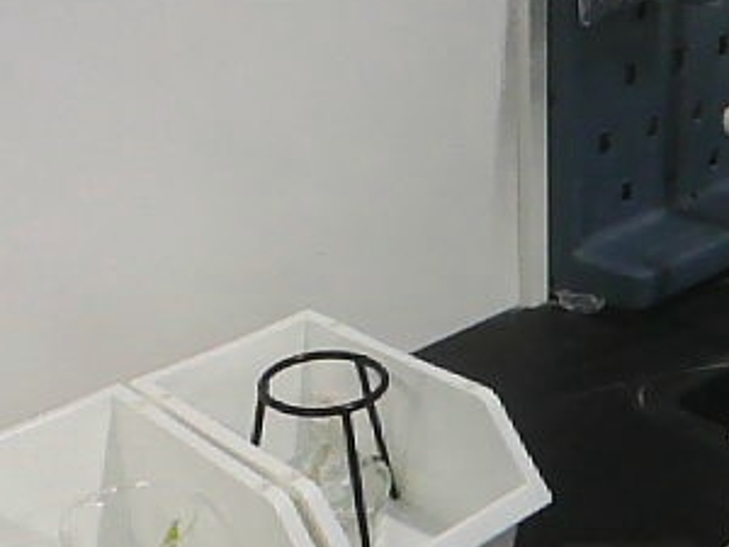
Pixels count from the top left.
[request] Please tell me the depth of the point at (x=688, y=66) as seen from the camera. In inches, please. Round it. Reply in plain English.
[reply] The point at (x=688, y=66) sits 46 inches from the camera.
[request] Please tell me the depth of the point at (x=458, y=402) as seen from the camera. In inches, please. Round it. Reply in plain English.
[reply] The point at (x=458, y=402) sits 30 inches from the camera.
[request] Please tell me the depth of the point at (x=244, y=271) as seen from the camera. In inches, please. Round it. Reply in plain English.
[reply] The point at (x=244, y=271) sits 36 inches from the camera.
